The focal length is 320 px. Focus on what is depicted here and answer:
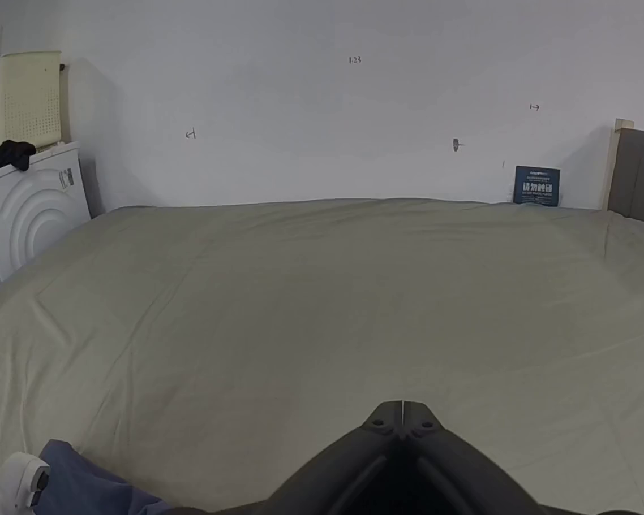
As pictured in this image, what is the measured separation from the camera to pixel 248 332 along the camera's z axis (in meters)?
0.44

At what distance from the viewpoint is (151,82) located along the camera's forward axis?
1.11m

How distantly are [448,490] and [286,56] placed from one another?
118.4cm

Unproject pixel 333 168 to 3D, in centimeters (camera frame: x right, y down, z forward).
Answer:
(3.2, -30.7, 109.6)

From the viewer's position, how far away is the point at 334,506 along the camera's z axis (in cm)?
5.6

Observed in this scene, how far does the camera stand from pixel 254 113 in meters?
1.08

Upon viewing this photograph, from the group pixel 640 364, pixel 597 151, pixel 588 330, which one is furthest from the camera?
pixel 597 151

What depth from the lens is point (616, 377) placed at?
0.24m

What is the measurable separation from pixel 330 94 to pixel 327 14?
11.26 inches

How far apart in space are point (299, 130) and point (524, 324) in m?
0.95

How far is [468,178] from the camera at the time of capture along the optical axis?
1000 millimetres

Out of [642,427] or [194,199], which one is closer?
[642,427]

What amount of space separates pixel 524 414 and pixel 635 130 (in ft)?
3.38

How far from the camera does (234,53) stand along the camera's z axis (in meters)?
1.00

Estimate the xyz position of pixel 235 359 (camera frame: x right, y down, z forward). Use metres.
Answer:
(-0.114, 0.125, 0.390)

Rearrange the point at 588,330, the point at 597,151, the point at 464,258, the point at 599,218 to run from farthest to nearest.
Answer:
the point at 597,151 → the point at 599,218 → the point at 464,258 → the point at 588,330

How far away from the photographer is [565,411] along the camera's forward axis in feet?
0.78

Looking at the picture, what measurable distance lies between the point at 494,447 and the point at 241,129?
3.868ft

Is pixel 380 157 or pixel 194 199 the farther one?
pixel 194 199

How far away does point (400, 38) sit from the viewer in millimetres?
864

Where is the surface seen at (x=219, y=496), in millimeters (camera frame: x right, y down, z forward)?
(-105, 204, 229)

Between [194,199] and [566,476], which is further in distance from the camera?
[194,199]

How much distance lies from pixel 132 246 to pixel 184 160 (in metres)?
0.53
